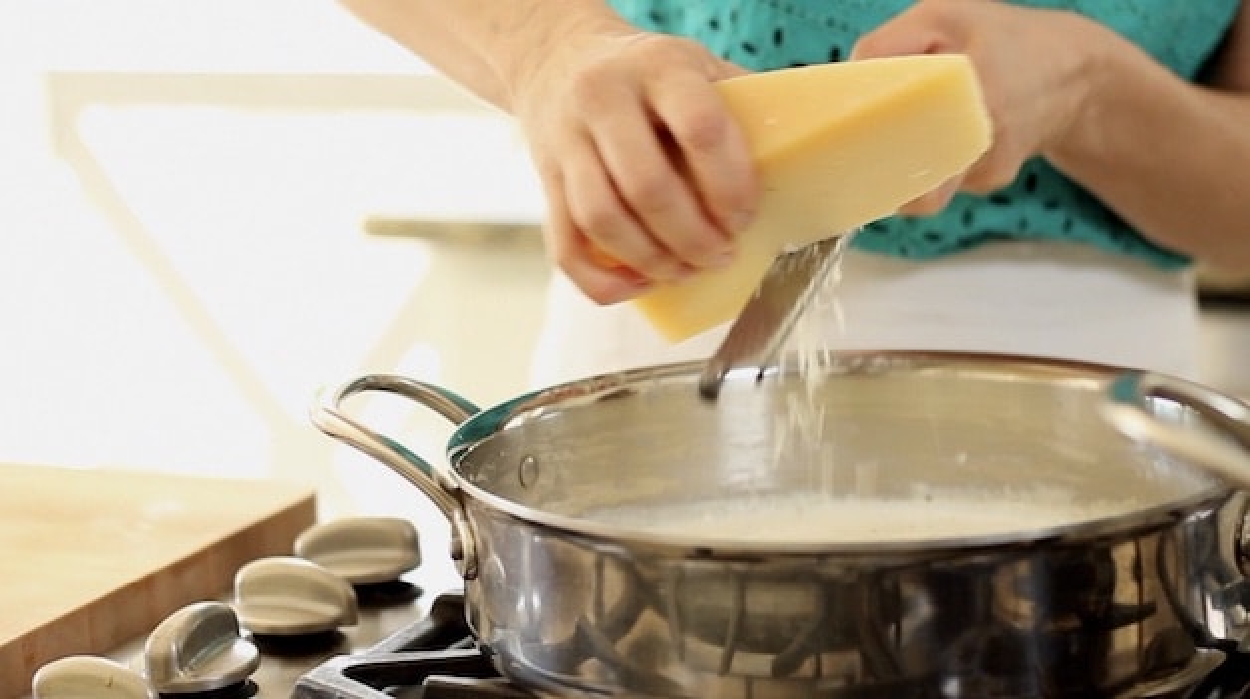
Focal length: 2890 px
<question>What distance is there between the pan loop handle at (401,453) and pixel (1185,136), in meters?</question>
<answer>About 0.460 m apart.</answer>
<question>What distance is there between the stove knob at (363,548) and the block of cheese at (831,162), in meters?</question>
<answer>About 0.279 m apart.</answer>
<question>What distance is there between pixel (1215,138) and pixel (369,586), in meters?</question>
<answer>About 0.432 m apart.</answer>
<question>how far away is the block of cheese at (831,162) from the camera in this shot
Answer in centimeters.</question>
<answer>Close to 98.0 cm.</answer>
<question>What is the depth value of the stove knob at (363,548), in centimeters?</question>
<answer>114.5 cm.</answer>
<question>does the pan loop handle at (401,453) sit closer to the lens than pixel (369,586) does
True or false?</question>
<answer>true</answer>
